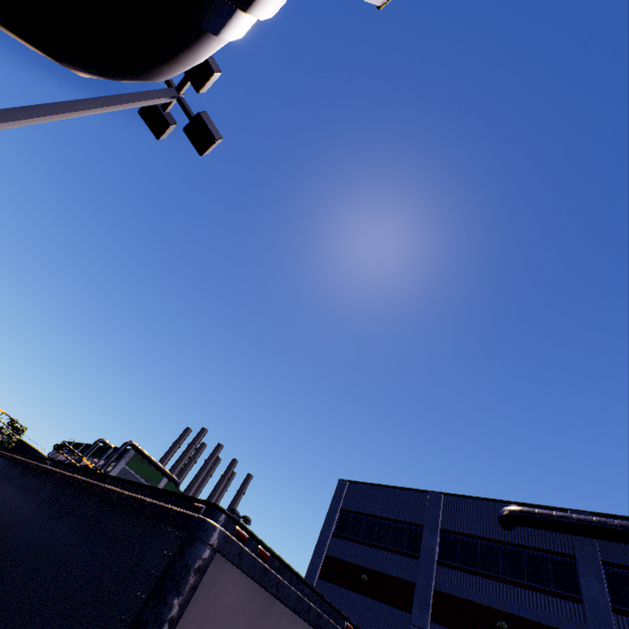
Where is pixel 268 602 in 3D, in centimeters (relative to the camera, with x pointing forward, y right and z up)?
(241, -35, -221)

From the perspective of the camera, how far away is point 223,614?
214 centimetres

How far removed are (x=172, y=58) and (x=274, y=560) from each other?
159 inches

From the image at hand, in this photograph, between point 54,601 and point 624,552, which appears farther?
point 624,552

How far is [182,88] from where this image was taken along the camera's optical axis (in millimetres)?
6676

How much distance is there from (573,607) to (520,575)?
2.31 meters

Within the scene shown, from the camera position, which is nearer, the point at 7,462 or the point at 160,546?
the point at 160,546

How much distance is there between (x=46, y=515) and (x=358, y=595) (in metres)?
23.4

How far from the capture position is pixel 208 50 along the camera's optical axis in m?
2.42

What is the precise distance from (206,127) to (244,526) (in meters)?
7.56

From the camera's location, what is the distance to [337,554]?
74.5 feet

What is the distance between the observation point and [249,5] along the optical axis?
78.8 inches

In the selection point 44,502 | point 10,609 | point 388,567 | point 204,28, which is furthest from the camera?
point 388,567

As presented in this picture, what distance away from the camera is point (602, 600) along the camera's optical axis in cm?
1459

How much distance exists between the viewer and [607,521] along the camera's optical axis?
15.8 meters

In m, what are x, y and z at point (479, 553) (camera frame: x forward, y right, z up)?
(18.59, 9.73, -14.15)

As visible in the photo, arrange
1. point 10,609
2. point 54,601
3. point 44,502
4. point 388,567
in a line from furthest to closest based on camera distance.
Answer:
1. point 388,567
2. point 44,502
3. point 10,609
4. point 54,601

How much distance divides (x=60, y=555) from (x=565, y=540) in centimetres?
2358

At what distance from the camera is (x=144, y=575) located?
6.98ft

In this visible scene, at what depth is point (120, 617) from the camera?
196 cm

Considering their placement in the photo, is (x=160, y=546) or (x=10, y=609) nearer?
(x=160, y=546)

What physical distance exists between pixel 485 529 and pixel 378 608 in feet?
26.3

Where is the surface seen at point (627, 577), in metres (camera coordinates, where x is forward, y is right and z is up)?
(14.98, 14.91, -12.53)
